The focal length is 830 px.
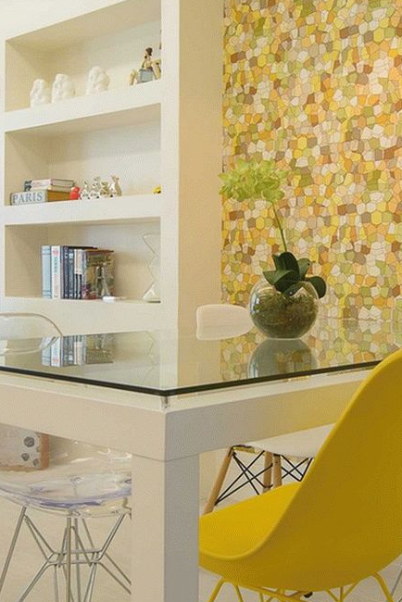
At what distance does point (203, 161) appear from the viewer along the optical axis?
12.3 feet

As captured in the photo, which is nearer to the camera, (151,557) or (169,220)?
(151,557)

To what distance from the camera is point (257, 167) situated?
2104 mm

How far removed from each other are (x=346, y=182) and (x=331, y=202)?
11 cm

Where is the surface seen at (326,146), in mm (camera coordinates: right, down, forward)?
(523, -642, 3427)

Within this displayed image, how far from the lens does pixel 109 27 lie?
14.3 ft

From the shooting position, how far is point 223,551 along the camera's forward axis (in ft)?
5.03

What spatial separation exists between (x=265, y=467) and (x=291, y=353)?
1.29 meters

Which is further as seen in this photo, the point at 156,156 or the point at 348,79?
the point at 156,156

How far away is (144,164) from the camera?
425cm

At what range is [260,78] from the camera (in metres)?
3.67

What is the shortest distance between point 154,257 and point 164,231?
456mm

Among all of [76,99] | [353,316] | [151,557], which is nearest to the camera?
[151,557]

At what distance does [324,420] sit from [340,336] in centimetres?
53

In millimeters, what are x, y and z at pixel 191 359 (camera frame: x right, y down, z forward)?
(-19, 119, 1699)

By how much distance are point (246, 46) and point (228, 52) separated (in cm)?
11

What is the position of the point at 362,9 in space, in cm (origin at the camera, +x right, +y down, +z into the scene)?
(65, -118, 330)

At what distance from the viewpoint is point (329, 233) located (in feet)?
11.3

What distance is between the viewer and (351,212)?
3352mm

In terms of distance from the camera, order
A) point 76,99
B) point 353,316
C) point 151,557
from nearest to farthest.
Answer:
point 151,557
point 353,316
point 76,99

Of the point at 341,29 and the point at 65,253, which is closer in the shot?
the point at 341,29

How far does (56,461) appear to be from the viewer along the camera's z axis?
1968 mm

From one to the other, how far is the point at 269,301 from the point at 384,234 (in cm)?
133
